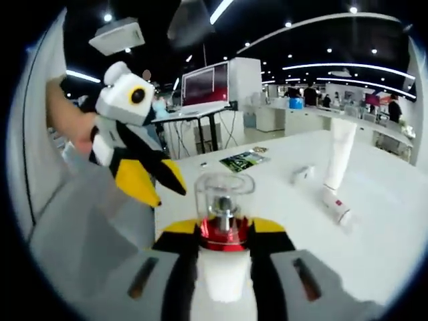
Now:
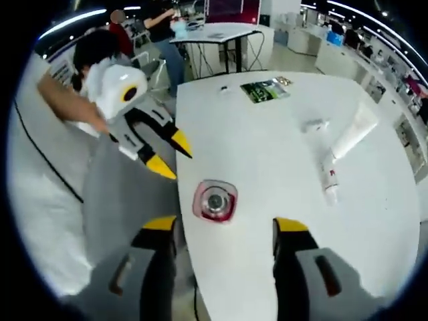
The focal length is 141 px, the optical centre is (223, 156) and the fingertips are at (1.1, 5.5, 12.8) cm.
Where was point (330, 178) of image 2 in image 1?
[338, 209]
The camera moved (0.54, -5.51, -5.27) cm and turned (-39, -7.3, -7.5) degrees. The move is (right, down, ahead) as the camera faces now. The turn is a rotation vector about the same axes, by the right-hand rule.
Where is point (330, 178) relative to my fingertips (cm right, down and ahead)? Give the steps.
In image 1: (338, 209)
Lens distortion: too large to triangulate
Estimated depth ≈ 25.1 cm
Right of the camera ≈ 24.3 cm
Down from the camera ≈ 5.0 cm
Offset = (right, down, depth) - fingertips = (24.3, 5.0, 25.1) - (1.1, 5.5, 12.8) = (23.2, -0.5, 12.3) cm
Between the fingers? no
